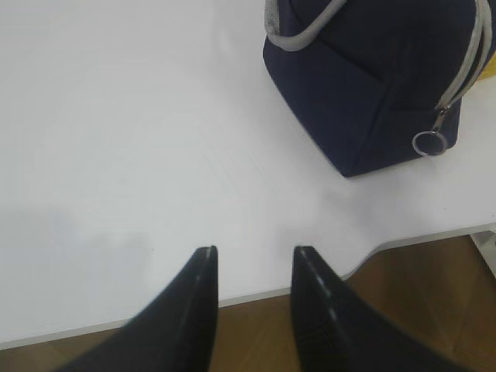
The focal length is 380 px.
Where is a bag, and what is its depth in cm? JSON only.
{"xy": [374, 75], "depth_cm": 32.6}
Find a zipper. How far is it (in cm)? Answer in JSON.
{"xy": [462, 83], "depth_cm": 32.3}
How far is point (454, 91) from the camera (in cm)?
32.6
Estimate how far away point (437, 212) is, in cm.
38.9
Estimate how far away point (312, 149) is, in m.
0.442
